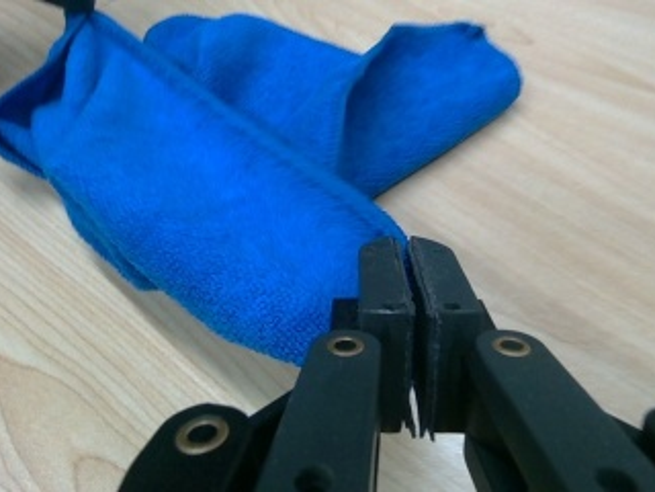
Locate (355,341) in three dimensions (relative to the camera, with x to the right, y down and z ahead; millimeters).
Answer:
(5, 15, 72)

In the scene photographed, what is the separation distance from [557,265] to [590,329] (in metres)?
0.027

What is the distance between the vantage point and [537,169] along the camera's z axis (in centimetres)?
19.0

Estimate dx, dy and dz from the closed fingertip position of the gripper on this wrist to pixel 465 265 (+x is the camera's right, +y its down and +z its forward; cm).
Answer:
(3.6, 0.1, 5.9)

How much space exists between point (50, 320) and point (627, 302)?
0.717 feet

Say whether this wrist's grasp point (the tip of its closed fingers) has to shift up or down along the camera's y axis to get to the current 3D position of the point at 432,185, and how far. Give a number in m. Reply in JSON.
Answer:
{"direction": "up", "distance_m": 0.033}

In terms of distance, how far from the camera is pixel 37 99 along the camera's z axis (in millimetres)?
236

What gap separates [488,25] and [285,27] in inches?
4.55

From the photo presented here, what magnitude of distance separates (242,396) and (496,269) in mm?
104

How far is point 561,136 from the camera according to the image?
198 millimetres

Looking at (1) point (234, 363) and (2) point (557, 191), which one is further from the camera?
(2) point (557, 191)

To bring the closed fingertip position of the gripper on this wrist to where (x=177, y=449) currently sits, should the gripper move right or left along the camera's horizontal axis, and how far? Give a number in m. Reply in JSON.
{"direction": "left", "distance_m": 0.036}

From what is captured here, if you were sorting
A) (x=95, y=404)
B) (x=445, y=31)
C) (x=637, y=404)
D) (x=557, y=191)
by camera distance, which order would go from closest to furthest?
(x=637, y=404) → (x=95, y=404) → (x=557, y=191) → (x=445, y=31)

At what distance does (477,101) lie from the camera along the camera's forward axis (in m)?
0.204

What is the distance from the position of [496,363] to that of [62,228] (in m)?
0.202

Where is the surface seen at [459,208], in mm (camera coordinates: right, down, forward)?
(56, -16, 184)

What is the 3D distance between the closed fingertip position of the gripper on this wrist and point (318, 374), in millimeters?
52

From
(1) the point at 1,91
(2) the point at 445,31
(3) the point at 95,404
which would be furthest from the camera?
(1) the point at 1,91

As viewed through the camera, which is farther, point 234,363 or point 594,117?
point 594,117

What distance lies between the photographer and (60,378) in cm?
16.8

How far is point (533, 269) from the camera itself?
16.5 centimetres

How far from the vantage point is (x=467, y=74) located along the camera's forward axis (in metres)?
0.214

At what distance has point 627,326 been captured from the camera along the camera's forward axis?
14.9 centimetres

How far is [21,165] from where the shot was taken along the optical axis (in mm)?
221

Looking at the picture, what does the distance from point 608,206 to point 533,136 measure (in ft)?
0.156

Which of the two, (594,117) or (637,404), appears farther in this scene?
(594,117)

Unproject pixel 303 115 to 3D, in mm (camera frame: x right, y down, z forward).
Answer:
(-11, -62, 213)
